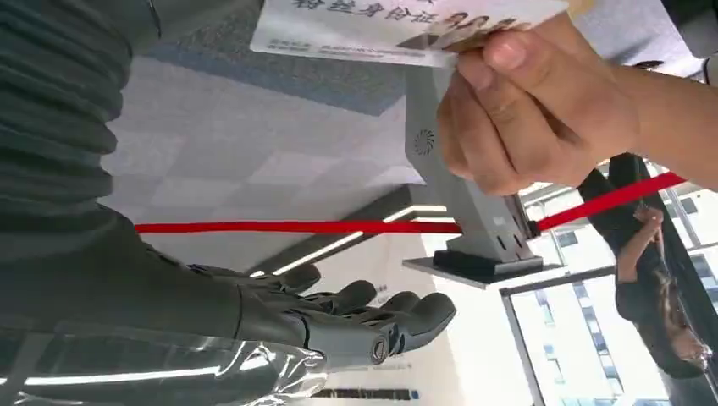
The spot at x=413, y=72 sits 1.4 m from the camera.
The camera is separated from the spot at x=433, y=85 by 1.3 m.
